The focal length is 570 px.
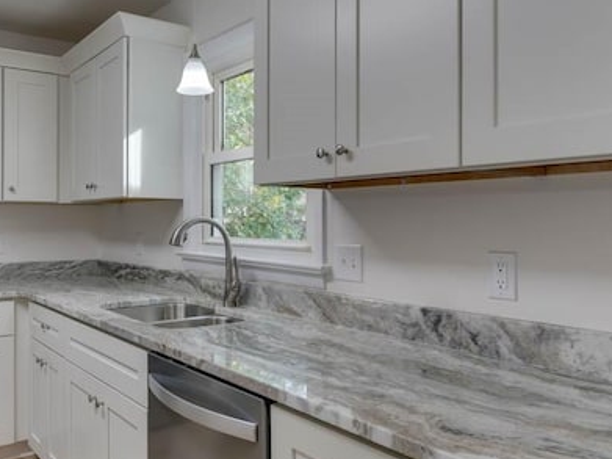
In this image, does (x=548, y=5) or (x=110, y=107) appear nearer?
(x=548, y=5)

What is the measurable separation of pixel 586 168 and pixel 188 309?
65.6 inches

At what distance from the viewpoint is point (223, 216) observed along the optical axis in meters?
2.72

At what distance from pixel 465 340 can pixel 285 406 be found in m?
0.58

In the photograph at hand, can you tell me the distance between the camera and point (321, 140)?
1598 mm

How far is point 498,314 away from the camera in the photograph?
1.53m

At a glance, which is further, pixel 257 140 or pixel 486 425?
pixel 257 140

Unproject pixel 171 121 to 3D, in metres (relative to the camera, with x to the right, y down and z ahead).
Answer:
(-0.68, -0.54, 2.78)

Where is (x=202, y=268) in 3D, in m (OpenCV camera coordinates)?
(-0.50, 0.19, 2.70)

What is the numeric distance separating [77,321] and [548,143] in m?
1.85

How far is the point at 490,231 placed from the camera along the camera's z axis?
5.09ft

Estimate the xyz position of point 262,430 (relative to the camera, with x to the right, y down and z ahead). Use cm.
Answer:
(-10, 44, 129)

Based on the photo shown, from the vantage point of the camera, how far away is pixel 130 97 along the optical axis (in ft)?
8.64

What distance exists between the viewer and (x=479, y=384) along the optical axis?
129 cm

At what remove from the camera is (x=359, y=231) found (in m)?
1.93

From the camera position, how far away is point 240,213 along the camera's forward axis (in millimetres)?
2614

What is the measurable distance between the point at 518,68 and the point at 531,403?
25.7 inches

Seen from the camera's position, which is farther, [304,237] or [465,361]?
[304,237]

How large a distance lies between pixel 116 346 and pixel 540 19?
1.57 m

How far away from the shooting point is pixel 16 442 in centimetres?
281

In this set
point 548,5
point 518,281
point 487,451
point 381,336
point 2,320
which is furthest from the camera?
point 2,320

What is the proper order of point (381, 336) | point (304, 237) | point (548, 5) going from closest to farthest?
point (548, 5), point (381, 336), point (304, 237)

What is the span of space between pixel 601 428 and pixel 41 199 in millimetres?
3024
